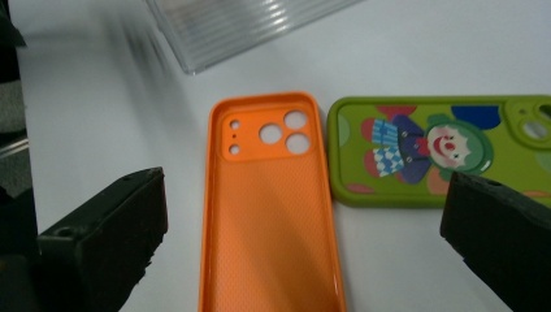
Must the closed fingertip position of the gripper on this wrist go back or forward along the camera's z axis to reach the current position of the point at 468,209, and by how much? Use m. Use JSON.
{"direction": "back", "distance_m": 0.033}

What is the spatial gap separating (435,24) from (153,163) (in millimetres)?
255

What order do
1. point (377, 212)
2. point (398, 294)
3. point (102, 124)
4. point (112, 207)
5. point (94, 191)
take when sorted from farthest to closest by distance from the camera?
point (102, 124) > point (94, 191) > point (377, 212) > point (398, 294) > point (112, 207)

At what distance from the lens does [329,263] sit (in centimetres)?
15.8

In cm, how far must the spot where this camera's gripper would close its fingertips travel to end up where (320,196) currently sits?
6.9

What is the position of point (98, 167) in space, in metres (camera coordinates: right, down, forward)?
(-0.132, 0.008, 0.209)

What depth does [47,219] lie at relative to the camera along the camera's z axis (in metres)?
0.192

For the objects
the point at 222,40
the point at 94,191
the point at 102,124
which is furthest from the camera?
the point at 222,40

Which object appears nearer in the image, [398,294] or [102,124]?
[398,294]

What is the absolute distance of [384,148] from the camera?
0.582 ft

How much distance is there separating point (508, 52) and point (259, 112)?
7.74 inches

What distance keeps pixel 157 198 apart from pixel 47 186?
18.4cm

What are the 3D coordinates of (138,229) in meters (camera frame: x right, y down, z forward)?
(-0.034, 0.018, 0.071)

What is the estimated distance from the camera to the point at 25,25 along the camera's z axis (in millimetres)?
301

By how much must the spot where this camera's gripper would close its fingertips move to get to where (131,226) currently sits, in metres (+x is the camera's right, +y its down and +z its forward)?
(-0.044, 0.011, -0.044)

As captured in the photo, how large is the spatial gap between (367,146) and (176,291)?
0.474 feet

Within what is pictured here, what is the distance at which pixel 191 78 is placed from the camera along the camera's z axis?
23.9cm

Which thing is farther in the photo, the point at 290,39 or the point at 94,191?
the point at 290,39

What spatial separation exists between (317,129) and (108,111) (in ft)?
0.568

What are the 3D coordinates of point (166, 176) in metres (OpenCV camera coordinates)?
(-0.076, 0.014, 0.199)

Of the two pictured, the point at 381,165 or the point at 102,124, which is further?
the point at 102,124

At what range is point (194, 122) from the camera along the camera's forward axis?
218mm

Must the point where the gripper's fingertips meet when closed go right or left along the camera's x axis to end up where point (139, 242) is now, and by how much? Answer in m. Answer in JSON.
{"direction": "left", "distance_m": 0.043}

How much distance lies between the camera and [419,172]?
168mm

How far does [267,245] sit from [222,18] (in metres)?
0.214

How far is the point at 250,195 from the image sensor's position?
0.596 feet

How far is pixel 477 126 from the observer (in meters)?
0.177
